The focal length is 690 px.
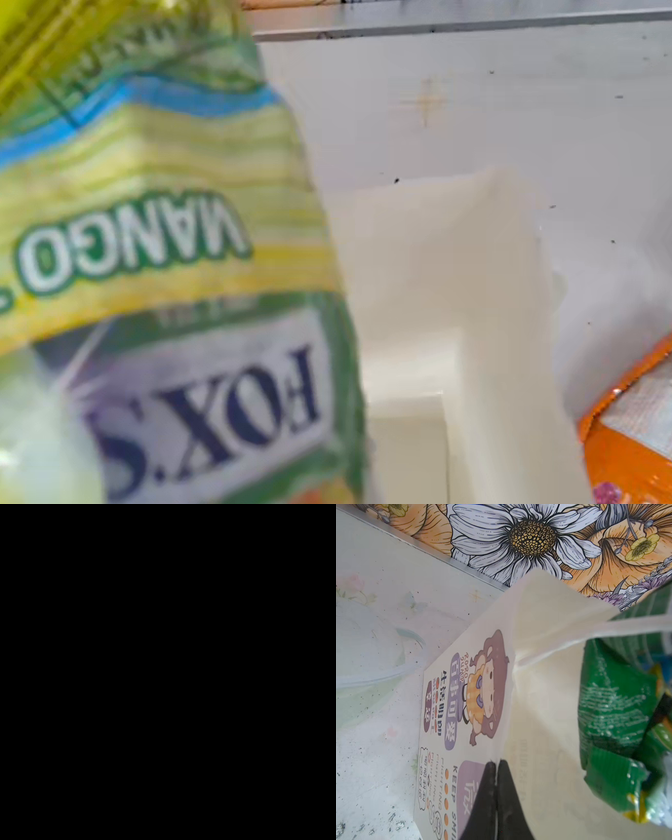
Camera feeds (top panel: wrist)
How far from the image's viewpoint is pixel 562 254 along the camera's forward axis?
42.4 centimetres

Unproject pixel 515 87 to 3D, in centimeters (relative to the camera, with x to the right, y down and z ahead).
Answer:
(10.6, -9.5, 46.7)

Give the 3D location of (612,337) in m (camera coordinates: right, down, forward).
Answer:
(0.141, 0.044, 0.405)

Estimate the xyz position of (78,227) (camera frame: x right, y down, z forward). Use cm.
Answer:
(-2.3, -0.2, 5.8)

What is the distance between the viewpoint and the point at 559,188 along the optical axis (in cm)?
43.8

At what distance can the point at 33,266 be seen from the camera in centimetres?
5.6

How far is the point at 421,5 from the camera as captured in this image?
0.510 meters

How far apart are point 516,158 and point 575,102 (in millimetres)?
48

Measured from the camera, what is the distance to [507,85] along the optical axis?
0.469m

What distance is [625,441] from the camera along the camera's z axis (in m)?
0.345

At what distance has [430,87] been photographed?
47.5 centimetres

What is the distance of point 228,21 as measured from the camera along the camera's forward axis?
7.4 centimetres

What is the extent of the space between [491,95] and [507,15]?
0.215 feet

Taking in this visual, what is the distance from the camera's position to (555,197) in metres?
0.437

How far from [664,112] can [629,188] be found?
50mm
